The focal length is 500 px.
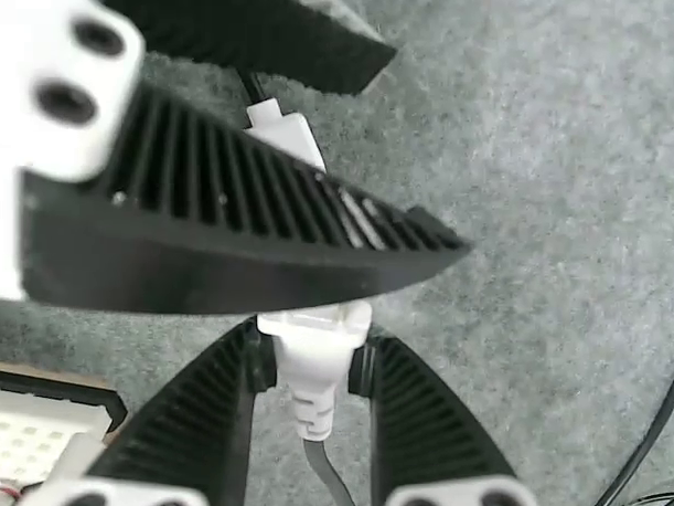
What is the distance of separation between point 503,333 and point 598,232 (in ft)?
0.204

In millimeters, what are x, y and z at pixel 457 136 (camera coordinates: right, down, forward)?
(49, -47, 202)

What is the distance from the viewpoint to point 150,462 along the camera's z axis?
0.264ft

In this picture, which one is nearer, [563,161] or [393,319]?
[563,161]

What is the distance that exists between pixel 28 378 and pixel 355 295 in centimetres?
21.2

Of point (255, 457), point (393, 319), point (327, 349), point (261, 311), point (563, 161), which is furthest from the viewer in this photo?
point (255, 457)

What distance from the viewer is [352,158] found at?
0.202 m

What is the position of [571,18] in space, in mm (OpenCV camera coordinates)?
(90, -90, 190)

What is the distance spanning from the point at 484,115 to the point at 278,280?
16.1 cm

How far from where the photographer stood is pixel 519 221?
21.7 cm

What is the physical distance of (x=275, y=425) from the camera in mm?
245

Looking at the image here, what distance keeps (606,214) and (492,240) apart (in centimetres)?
5.2

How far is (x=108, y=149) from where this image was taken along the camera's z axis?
5.7cm

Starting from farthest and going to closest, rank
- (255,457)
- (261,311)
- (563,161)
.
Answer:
(255,457)
(563,161)
(261,311)

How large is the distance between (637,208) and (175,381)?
0.209m

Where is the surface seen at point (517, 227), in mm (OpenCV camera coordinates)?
(80, -11, 218)

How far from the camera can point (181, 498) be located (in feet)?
0.238

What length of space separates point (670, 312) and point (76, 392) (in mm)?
283

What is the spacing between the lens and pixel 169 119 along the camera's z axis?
6.5 cm

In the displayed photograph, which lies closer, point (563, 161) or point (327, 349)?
point (327, 349)

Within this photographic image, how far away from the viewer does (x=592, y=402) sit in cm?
25.6

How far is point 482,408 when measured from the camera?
0.252 m

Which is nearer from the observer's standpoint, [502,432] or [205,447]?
[205,447]
